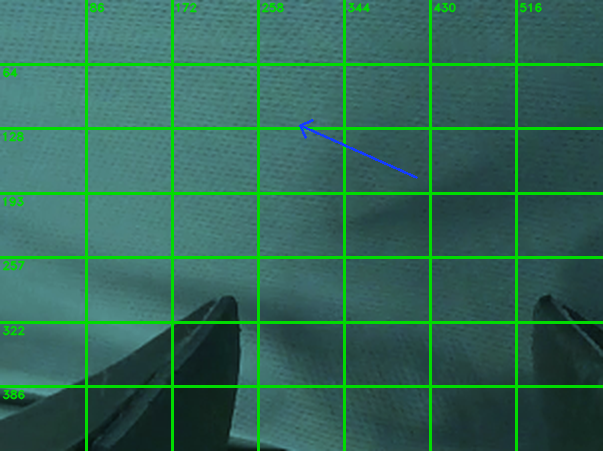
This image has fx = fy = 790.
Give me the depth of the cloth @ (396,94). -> 148 mm
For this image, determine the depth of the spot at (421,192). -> 156 mm
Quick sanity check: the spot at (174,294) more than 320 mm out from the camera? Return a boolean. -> false
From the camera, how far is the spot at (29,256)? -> 202 mm
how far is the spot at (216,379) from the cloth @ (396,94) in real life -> 62 mm
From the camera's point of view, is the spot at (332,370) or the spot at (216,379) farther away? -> the spot at (332,370)
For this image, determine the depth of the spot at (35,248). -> 200 mm
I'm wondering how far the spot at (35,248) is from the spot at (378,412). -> 93 mm
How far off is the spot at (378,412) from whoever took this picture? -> 177 mm
